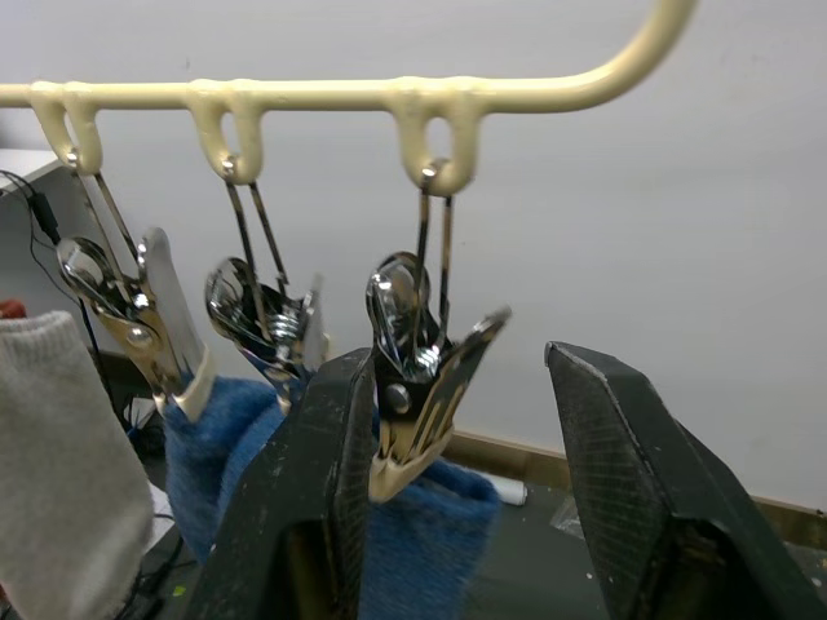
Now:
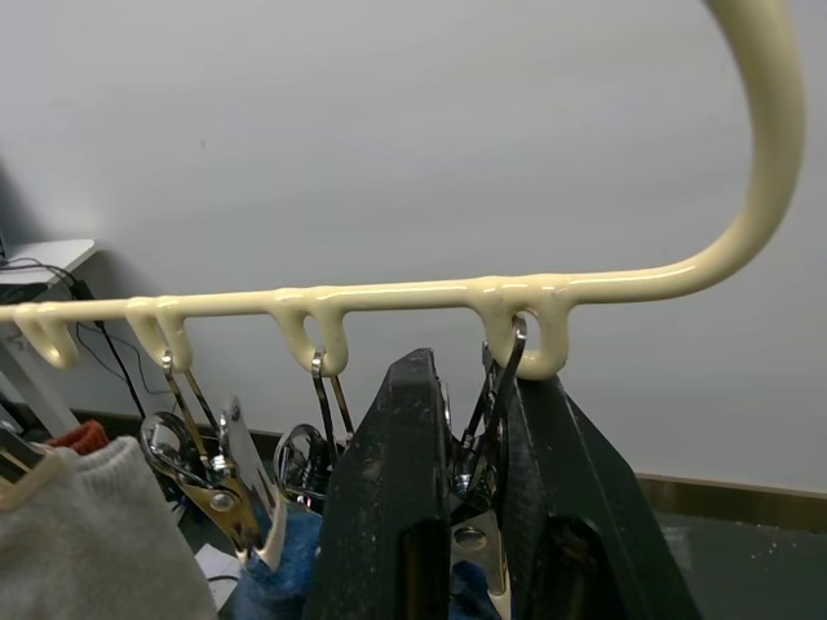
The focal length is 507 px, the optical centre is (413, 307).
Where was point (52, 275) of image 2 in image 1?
[9, 183]
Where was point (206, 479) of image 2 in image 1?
[125, 315]
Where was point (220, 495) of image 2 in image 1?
[137, 329]
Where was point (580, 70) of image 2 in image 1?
[584, 39]
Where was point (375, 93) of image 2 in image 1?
[373, 35]
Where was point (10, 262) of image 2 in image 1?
out of view
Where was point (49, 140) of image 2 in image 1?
[17, 36]
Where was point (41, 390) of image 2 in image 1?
out of view
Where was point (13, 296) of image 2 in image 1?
out of view
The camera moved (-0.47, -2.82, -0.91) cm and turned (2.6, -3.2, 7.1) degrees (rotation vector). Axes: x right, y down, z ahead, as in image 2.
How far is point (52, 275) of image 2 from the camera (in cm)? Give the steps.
Match in image 1: (9, 183)
Lens distortion: too large to triangulate
Depth by eye ≈ 82.9 cm
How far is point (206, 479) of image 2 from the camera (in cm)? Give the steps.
Match in image 1: (125, 315)
Lens distortion: small
Corrected for the turn = (125, 315) rotated by (-2.6, 3.2, -7.1) degrees = (165, 370)
Disparity in y = 370 − 479 = -109 px
Pixels from centre = 370 − 307 = 63 px
Depth = (focal length × move down − pixels from centre × move ahead) ÷ disparity = (507 × (-2.82) − 63 × (-0.91)) ÷ (-109) = (-1429.74 − (-57.33)) ÷ (-109) = -1372.41 ÷ (-109) = 12.6 cm
